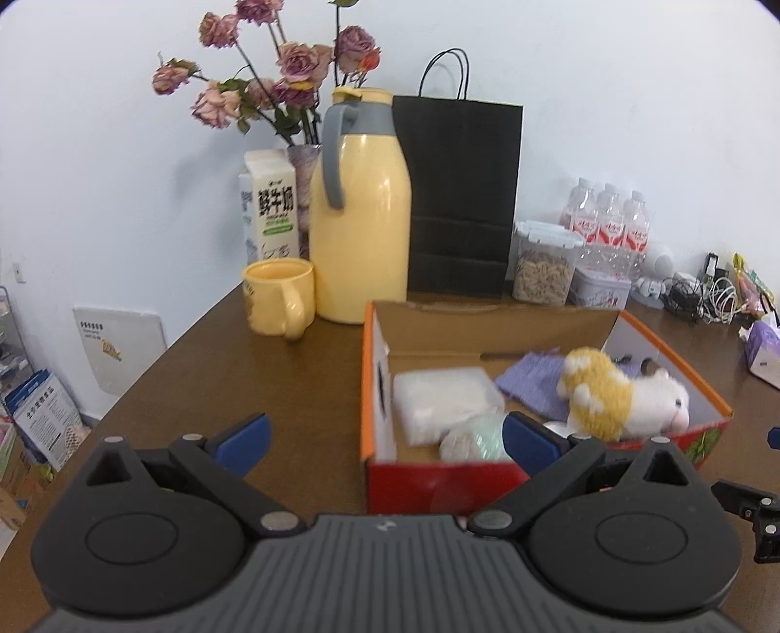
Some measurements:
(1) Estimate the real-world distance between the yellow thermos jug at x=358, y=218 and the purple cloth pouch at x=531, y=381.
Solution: 275 millimeters.
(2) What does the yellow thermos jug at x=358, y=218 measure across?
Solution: 132 millimeters.
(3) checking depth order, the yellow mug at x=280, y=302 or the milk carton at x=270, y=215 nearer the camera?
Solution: The yellow mug.
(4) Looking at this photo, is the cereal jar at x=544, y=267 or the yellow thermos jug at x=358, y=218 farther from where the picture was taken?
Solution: The cereal jar.
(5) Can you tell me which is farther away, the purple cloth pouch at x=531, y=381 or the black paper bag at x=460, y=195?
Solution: The black paper bag.
